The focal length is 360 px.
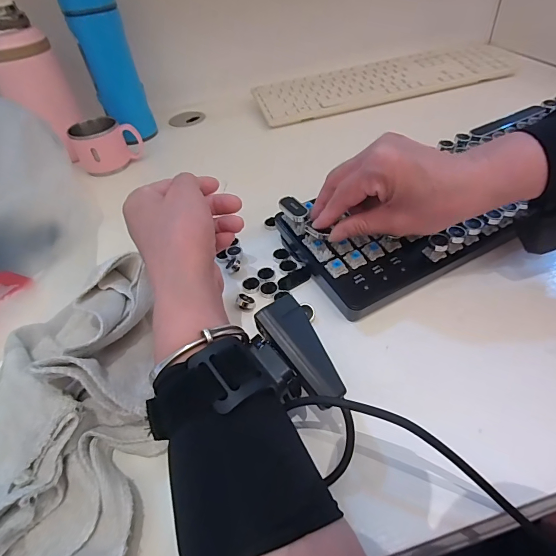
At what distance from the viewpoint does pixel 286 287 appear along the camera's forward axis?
328mm

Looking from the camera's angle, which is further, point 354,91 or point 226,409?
point 354,91

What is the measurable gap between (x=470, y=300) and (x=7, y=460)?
1.133 feet

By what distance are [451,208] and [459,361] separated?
0.358 ft

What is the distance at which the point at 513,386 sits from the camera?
0.245 meters

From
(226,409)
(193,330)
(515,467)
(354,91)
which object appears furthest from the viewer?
(354,91)

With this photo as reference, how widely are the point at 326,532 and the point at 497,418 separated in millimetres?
142

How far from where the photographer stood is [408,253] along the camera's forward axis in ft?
1.023

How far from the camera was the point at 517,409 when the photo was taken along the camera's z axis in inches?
9.22

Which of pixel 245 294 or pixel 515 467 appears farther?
pixel 245 294

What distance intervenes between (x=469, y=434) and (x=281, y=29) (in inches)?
32.91

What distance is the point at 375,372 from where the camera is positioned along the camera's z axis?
0.259 m

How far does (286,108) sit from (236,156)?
108mm

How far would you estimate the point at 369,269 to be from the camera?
302mm

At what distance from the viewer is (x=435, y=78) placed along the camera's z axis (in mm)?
601

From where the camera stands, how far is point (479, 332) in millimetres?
279

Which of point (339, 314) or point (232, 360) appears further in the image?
point (339, 314)

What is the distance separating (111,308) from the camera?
0.274 metres

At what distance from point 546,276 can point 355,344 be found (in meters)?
0.182

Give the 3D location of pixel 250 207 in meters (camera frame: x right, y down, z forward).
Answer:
(-0.046, -0.118, 0.609)

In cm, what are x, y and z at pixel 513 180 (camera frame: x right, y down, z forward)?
(15.9, -6.6, 24.5)

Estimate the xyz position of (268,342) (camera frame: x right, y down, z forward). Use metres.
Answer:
(-0.006, 0.038, 0.214)

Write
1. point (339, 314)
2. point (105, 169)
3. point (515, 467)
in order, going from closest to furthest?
point (515, 467), point (339, 314), point (105, 169)
